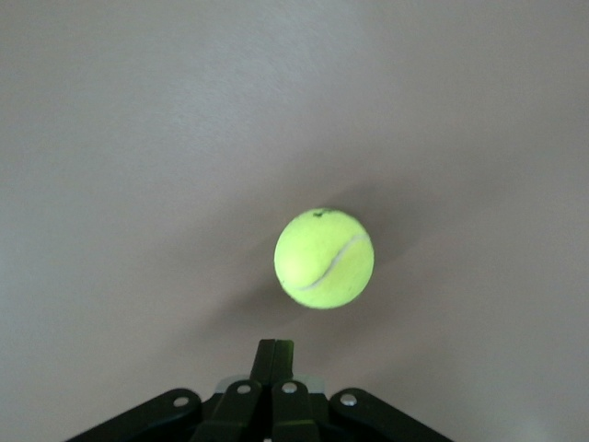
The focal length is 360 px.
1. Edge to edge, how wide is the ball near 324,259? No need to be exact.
0.07 metres
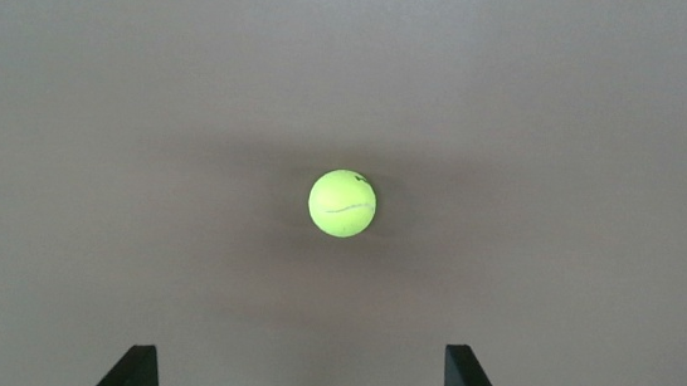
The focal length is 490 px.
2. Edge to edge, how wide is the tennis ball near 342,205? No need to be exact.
0.07 metres
